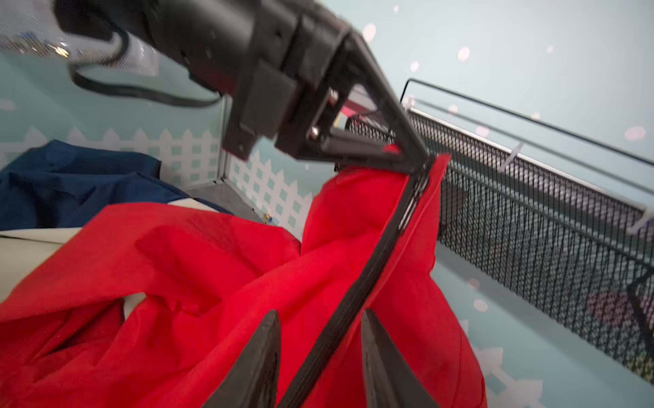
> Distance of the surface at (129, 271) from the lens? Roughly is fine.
22 cm
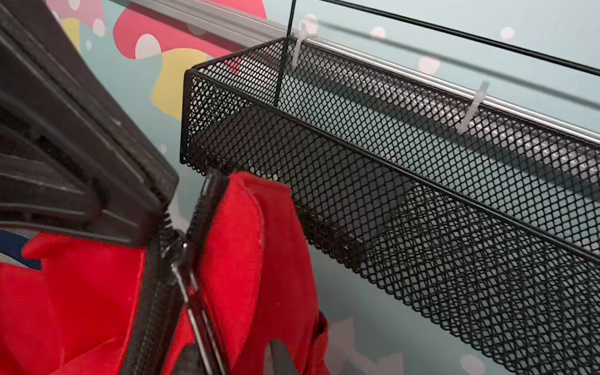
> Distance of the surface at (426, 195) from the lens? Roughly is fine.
23 cm
